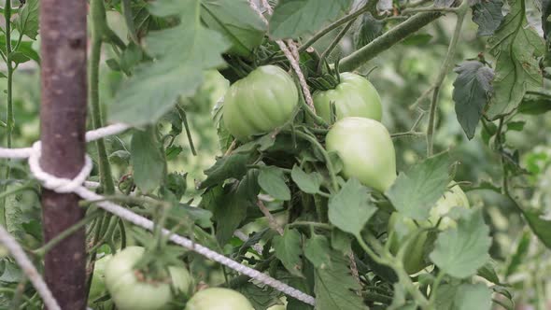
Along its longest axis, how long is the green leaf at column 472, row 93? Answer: 9 cm.
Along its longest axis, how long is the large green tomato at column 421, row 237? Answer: 9 cm.
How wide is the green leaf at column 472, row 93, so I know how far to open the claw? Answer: 4 cm.
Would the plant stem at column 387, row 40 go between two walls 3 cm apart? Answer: Yes.
